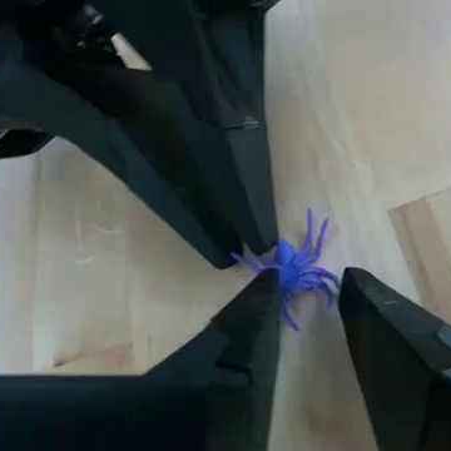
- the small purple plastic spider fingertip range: 0.012 m
